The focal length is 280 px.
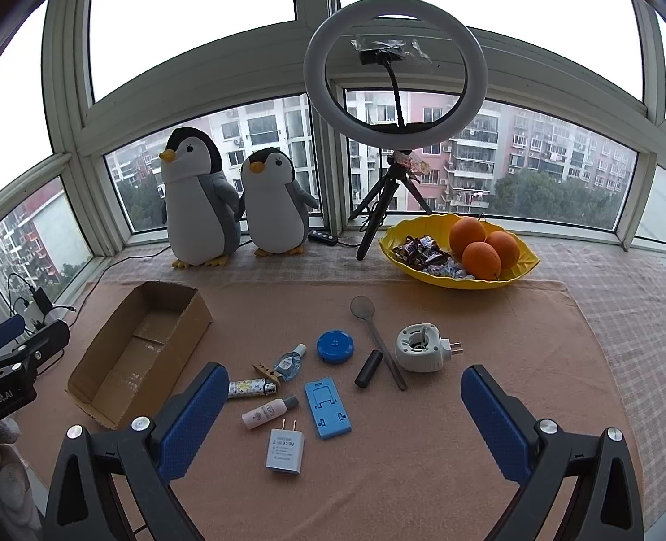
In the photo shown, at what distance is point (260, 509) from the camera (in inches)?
8.02

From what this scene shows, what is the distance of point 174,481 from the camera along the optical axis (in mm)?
220

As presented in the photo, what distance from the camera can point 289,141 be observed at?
543mm

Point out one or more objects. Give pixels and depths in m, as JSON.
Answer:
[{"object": "empty cardboard box", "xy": [139, 351], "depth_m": 0.384}, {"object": "blue round lid", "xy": [335, 346], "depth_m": 0.362}, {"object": "white charger", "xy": [285, 451], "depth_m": 0.243}, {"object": "blue-liquid bottle", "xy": [289, 360], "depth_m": 0.347}, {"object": "patterned tube", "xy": [248, 387], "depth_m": 0.323}, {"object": "blue phone stand", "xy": [328, 407], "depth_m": 0.299}]

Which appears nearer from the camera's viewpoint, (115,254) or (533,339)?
(533,339)

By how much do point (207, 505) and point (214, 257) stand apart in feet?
1.585

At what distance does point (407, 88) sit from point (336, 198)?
0.901 feet

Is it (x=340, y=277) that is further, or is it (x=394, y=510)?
(x=340, y=277)

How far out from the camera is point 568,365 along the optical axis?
28.4cm

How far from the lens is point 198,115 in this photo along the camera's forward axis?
0.497m

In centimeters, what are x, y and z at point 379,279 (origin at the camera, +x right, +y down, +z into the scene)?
(8.3, 1.5, 48.6)

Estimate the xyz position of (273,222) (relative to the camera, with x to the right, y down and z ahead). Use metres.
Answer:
(-0.115, -0.093, 0.526)

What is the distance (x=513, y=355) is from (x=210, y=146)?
2.155ft

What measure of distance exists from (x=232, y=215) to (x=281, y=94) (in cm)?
27.3

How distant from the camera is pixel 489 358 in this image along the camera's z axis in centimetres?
32.6

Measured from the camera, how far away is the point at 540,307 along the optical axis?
380 mm

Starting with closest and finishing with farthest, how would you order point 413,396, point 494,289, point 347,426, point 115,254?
point 347,426, point 413,396, point 494,289, point 115,254

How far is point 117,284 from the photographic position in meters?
0.562
